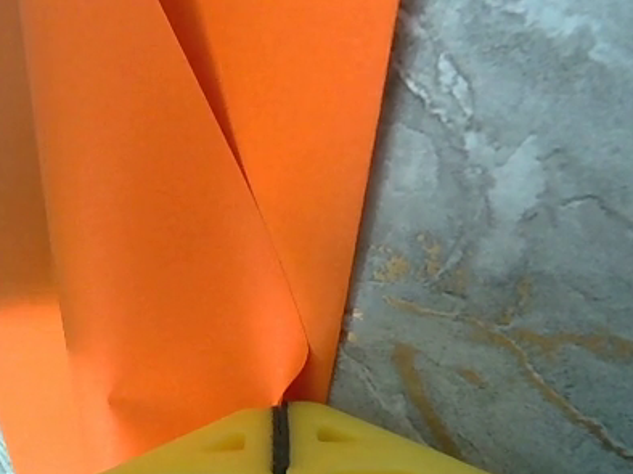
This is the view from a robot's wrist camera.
(1) left/right + up/down from the gripper's centerline to the paper plane at pixel 143,183
Reply in plain English.
Solution: Getting the TCP in line with the paper plane at pixel 143,183 takes 2.1 cm left and 3.2 cm up.
(2) The paper plane at pixel 143,183: how far in front of the fingers, along the direction the hand points? Reply in plain English.
Solution: The approach depth from the fingertips to the paper plane at pixel 143,183 is about 2.0 cm.
